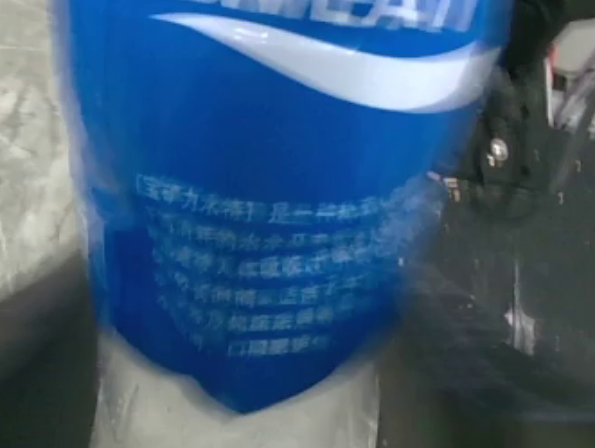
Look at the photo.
Operator: How far away from the viewer does the spot at 362,146 sit?
Robot: 7.6 cm
Operator: Is the spot at 230,40 at a shallower depth than the spot at 54,90? (Y/N)
Robot: Y
Operator: Estimate how far the spot at 362,146 lies from the spot at 272,6 in the physical scene.
Robot: 1.8 cm
Operator: distance the spot at 392,81 and the spot at 202,20
Robot: 2.1 cm
Operator: What is the true 3D distance from the spot at 405,45 to the spot at 54,90?
Robot: 31.8 cm
Operator: Need depth of the spot at 392,81 from the camera.
Robot: 7.3 cm
